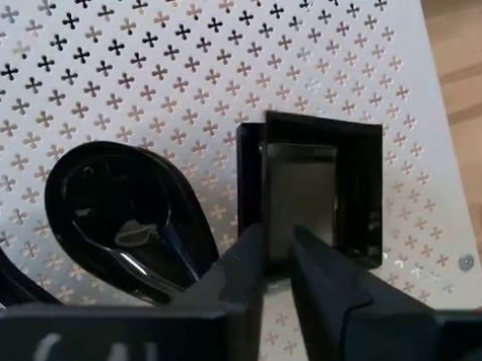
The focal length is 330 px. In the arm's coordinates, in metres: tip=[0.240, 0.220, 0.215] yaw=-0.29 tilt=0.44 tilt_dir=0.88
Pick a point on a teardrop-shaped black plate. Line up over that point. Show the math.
Teardrop-shaped black plate: pixel (128, 228)
Spot straight below the gripper: (252, 229)
Error right in the picture ≈ -0.054 m
Error up in the picture ≈ 0.004 m
Picture right, in the arm's axes = (cos(yaw), sin(yaw)) = (cos(-0.29), sin(-0.29)) = (0.958, -0.286)
Picture up, in the arm's axes = (-sin(yaw), cos(yaw)) = (0.286, 0.958)
Move = error right × picture right + error up × picture up = -0.054 × (0.958, -0.286) + 0.004 × (0.286, 0.958) = (-0.051, 0.019) m
Goal = tip + move = (0.240, 0.220) + (-0.051, 0.019) = (0.189, 0.239) m
Distance to move = √((-0.051)² + 0.019²) = 0.054 m
Lined up to begin with (within 0.02 m)? 0.054 ≥ 0.02, so no
